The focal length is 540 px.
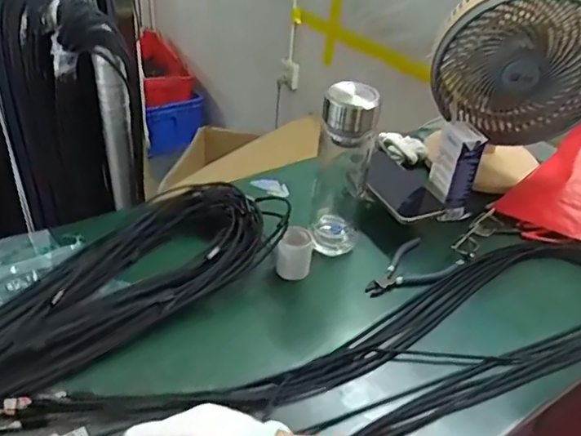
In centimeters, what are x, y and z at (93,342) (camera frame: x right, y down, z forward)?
(-19.9, 12.5, 54.6)

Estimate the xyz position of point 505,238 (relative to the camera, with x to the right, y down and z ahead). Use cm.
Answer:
(30.1, 2.8, 75.8)

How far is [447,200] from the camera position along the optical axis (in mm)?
734

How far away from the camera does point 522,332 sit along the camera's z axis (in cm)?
67.6

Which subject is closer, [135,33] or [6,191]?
[6,191]

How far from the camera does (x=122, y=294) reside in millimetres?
576

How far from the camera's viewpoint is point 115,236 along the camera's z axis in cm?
62.3

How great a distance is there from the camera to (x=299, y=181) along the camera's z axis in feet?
2.50

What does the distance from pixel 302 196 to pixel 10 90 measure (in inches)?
15.77

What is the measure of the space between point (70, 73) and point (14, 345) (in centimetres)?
31.6

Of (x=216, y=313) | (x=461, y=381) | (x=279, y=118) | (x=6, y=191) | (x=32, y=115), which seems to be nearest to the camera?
(x=461, y=381)

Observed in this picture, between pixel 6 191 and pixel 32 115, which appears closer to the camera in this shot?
pixel 32 115

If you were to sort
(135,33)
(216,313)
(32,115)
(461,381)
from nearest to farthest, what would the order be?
(461,381) → (216,313) → (32,115) → (135,33)

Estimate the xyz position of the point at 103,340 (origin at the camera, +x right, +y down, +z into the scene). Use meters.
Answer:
(-0.190, 0.124, 0.550)

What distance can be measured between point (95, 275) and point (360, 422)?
1.061ft

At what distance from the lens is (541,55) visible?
822 mm

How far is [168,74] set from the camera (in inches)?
88.62

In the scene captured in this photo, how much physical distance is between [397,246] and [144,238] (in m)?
0.32

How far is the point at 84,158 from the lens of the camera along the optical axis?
2.304 ft

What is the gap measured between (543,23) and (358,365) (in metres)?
0.54

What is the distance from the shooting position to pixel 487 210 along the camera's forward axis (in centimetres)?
77.1

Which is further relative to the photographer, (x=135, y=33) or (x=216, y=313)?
(x=135, y=33)

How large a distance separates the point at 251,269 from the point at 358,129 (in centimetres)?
20.5
